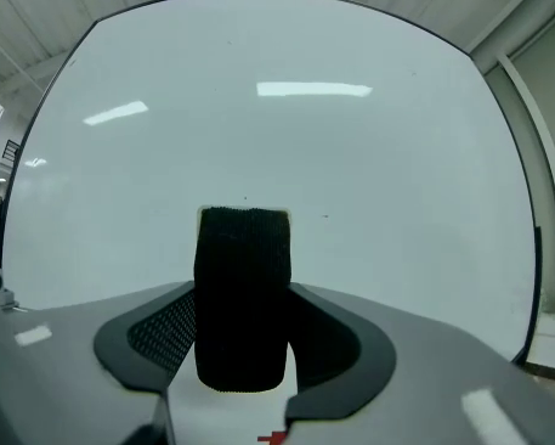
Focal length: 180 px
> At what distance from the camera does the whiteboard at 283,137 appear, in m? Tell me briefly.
From where the picture was taken, the whiteboard at 283,137 is about 0.182 meters away.
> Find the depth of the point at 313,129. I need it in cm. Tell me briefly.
The point at 313,129 appears at a camera distance of 18.8 centimeters.
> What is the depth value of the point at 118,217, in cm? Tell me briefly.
The estimated depth of the point at 118,217 from the camera is 15.4 centimeters.
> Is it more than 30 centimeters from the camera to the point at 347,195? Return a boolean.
false
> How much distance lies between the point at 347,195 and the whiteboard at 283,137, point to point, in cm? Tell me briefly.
A string stretched from the point at 347,195 to the whiteboard at 283,137 would measure 9.0 centimeters.
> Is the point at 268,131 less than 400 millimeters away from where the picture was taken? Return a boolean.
true
